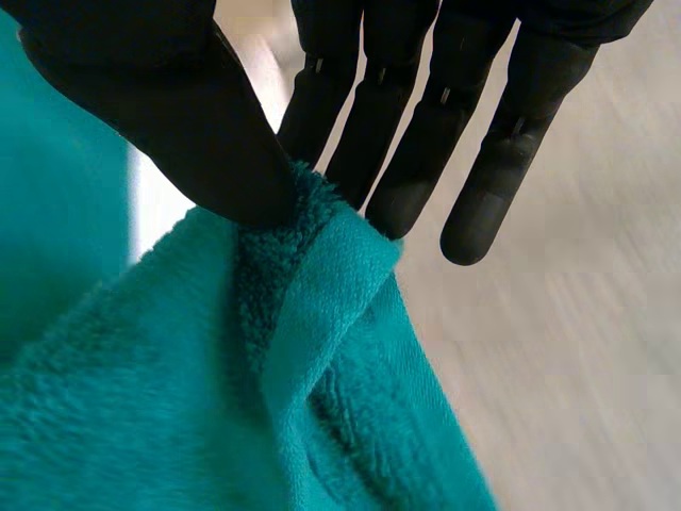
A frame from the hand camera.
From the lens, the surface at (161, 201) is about 34.2 cm away.
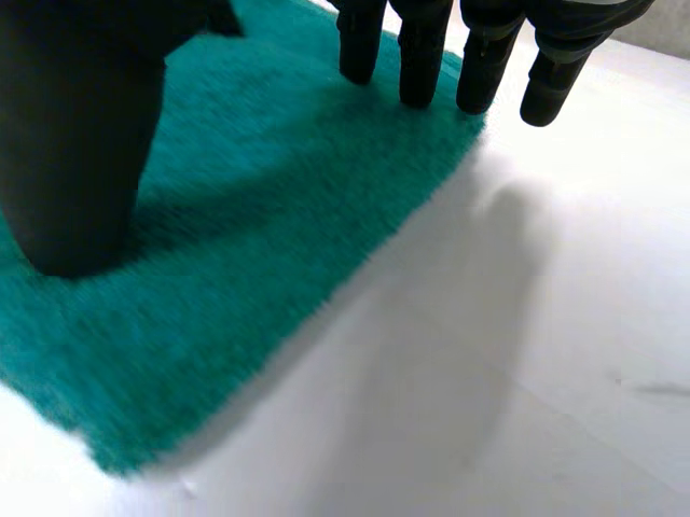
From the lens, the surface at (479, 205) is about 17.5 cm away.
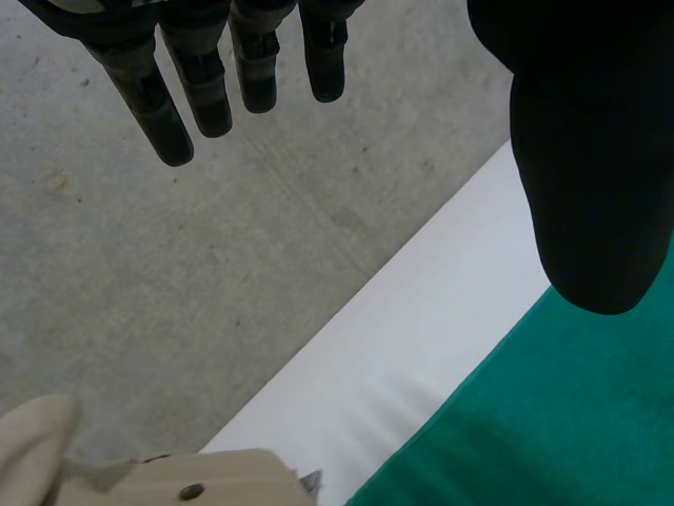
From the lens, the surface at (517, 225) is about 48.0 cm away.
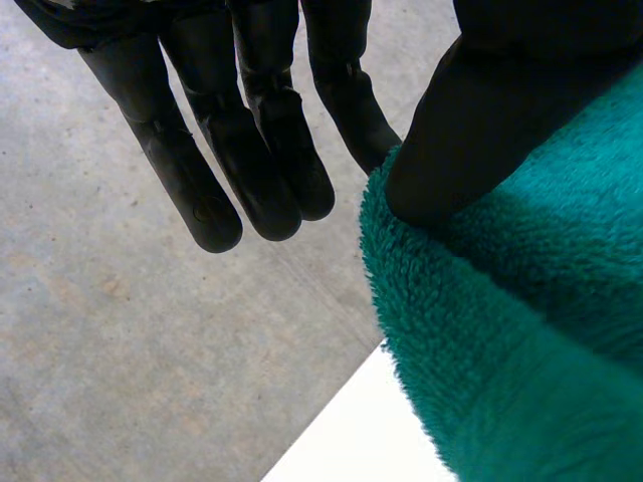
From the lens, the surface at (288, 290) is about 72.4 cm away.
